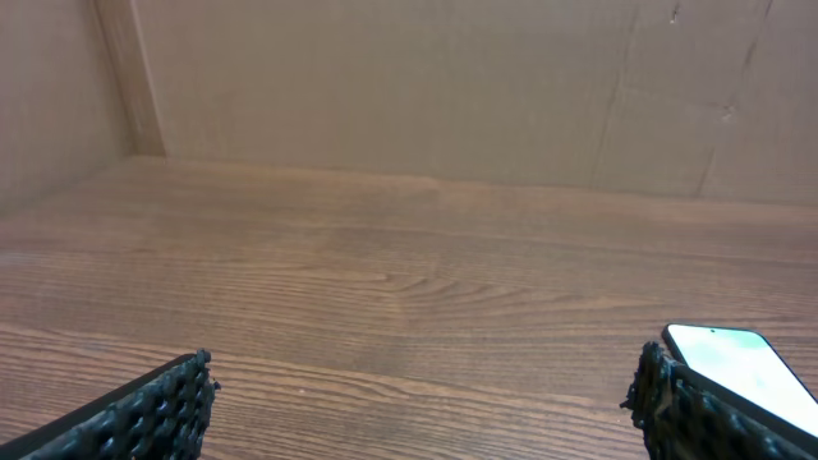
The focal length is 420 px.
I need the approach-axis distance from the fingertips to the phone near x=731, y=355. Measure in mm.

169 mm

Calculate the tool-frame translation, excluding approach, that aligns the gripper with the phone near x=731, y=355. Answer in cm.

24.5 cm to the right and 15.1 cm down

